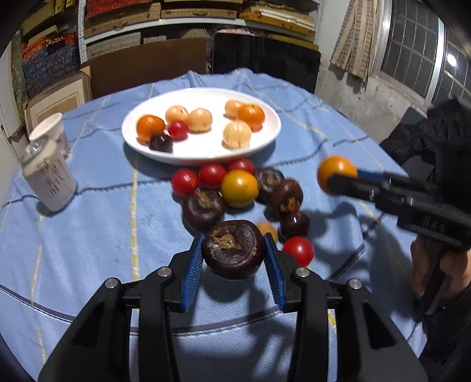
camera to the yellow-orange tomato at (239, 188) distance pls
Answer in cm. 17.1 cm
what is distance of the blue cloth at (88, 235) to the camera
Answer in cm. 14.8 cm
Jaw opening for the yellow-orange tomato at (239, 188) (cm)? 3.7 cm
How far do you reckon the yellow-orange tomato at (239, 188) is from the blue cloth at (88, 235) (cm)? 17.3 cm
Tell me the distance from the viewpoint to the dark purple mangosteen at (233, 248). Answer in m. 0.104 m
